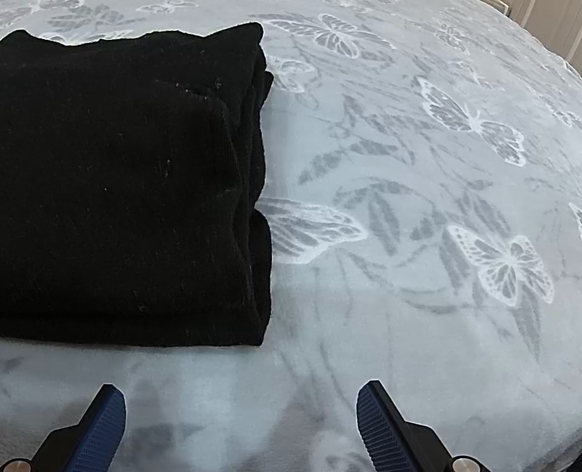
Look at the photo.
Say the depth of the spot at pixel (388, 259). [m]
Its depth is about 0.184 metres.
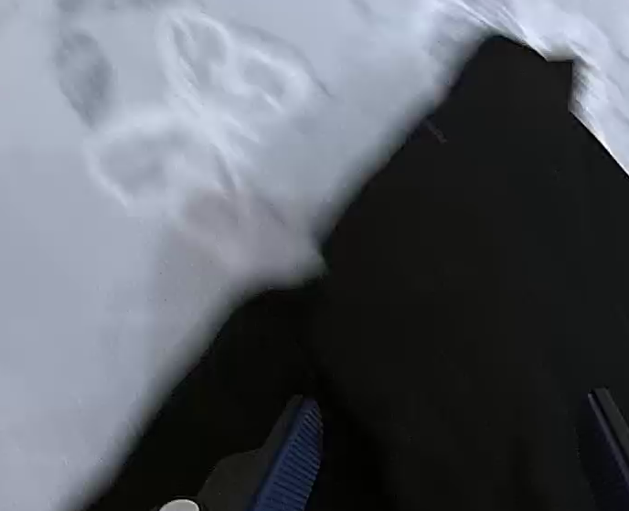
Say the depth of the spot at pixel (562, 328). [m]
Its depth is about 0.193 metres.
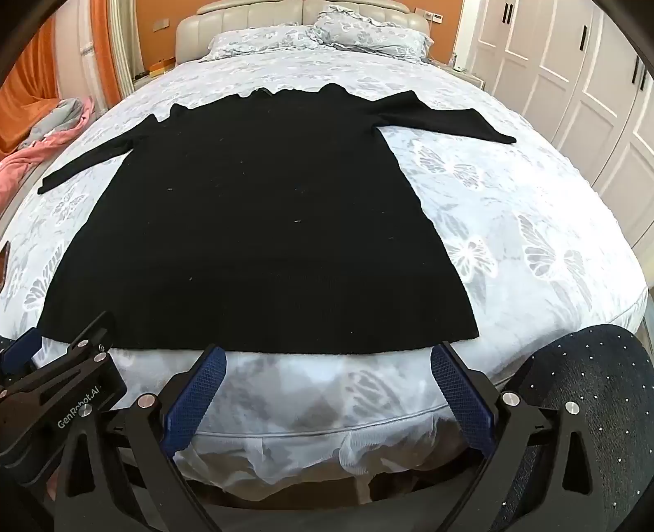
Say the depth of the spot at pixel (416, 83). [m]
Its depth is about 0.663 metres.
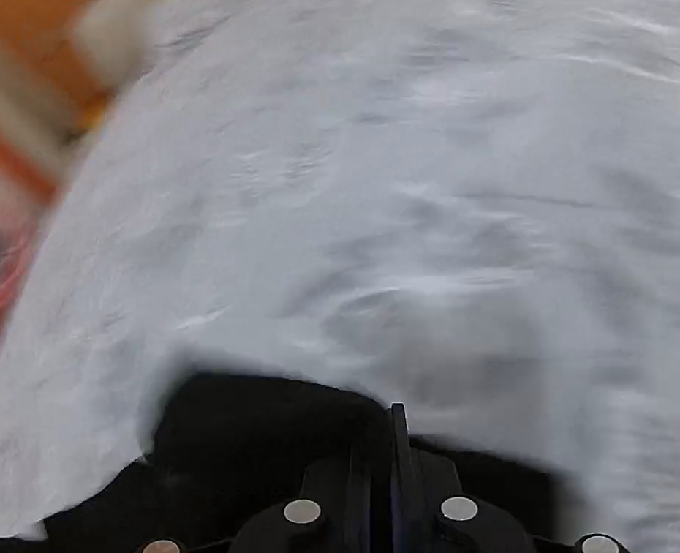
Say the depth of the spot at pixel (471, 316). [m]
Its depth is about 0.205 metres.
